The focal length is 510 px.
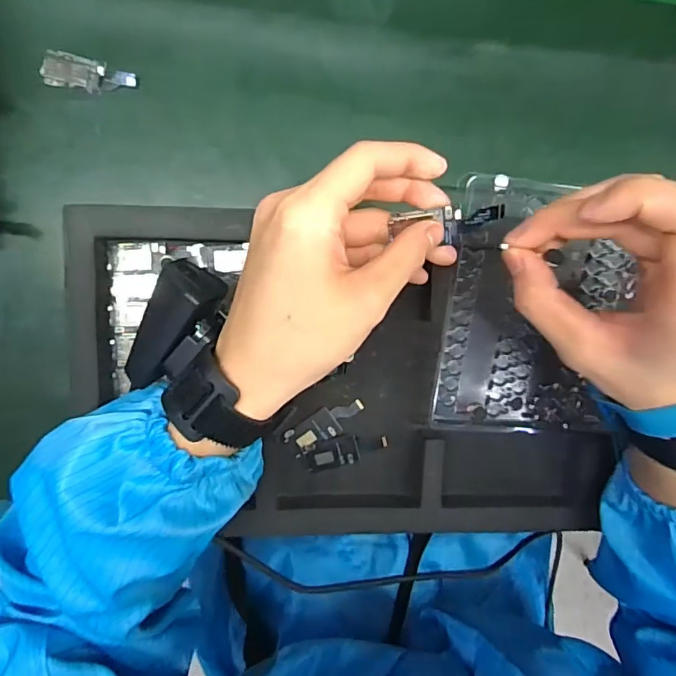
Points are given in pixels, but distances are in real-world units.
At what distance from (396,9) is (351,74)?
0.05 m

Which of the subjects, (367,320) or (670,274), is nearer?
(670,274)

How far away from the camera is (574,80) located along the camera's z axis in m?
0.36

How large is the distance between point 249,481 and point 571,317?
0.607ft

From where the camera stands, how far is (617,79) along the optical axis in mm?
369

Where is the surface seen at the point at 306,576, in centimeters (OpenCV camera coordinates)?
(-2.8, 21.6, 46.0)

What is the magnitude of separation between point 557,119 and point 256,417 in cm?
30.9

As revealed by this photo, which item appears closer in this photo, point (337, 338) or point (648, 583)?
point (337, 338)

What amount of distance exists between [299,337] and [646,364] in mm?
156

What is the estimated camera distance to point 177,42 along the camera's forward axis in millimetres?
349

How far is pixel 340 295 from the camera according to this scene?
23.1 cm

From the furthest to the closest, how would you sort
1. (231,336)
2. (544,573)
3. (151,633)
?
(544,573) > (151,633) > (231,336)

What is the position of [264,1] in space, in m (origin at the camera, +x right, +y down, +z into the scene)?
(-0.050, -0.230, 0.347)

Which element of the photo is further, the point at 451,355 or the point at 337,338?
the point at 451,355

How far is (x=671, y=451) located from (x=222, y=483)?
232 mm

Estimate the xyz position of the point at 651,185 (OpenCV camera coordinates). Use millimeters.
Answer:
(114, -56, 185)

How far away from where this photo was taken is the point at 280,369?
234mm

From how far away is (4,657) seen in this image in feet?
0.82

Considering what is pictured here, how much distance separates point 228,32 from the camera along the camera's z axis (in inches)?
13.86

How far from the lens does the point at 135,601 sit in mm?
263

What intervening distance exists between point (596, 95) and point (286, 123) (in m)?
0.23

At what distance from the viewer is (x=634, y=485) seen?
1.019 ft

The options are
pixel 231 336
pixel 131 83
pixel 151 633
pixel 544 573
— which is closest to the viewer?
pixel 231 336
